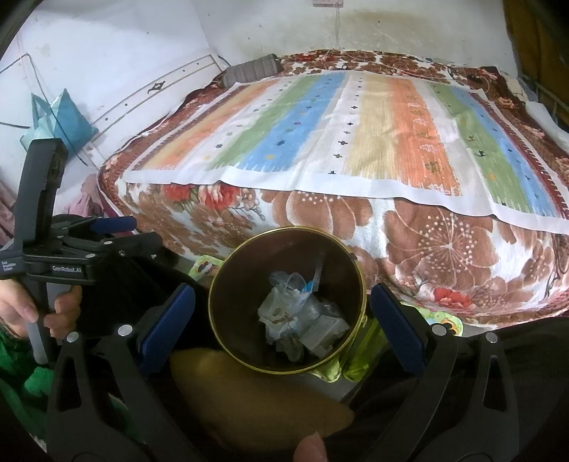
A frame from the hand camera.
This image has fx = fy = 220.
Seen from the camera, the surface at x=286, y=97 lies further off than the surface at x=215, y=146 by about 16.2 cm.
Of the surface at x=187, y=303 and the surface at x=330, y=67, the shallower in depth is the surface at x=187, y=303.
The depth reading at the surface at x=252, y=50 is 119.8 cm.
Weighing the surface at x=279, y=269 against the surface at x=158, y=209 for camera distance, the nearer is the surface at x=279, y=269.
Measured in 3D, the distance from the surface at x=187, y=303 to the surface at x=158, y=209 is 57.3 cm.
